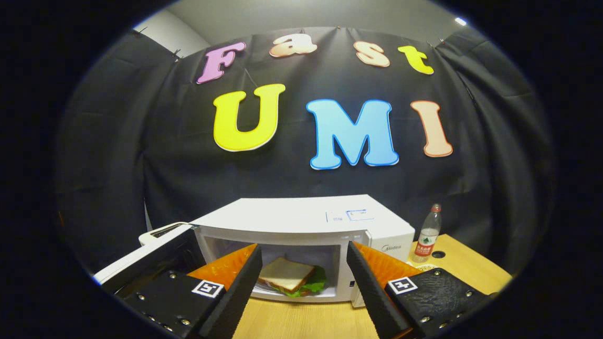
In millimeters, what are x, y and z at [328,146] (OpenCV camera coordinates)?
(95, -95, 589)

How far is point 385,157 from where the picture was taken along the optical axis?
0.569 metres

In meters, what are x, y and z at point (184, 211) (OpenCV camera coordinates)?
(-0.531, 0.209, 0.612)

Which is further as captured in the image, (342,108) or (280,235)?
(342,108)

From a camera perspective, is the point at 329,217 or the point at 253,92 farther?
the point at 253,92

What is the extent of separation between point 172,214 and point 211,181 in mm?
326

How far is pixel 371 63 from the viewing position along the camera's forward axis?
611 millimetres

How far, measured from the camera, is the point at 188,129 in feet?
2.089

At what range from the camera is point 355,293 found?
21.9 centimetres

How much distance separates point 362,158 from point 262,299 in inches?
23.09

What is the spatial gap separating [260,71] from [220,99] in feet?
0.765

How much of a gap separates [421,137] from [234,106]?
0.794 meters

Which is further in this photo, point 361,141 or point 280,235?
point 361,141

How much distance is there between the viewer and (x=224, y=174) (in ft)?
1.996

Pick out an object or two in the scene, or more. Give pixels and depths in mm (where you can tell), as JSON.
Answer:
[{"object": "sandwich", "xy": [291, 278], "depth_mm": 294}, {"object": "microwave oven", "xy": [300, 229]}, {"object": "bottle", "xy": [426, 237], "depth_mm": 360}]

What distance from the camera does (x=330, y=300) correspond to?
0.794ft

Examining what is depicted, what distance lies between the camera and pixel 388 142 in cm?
57.3

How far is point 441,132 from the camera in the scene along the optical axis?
1.808 ft
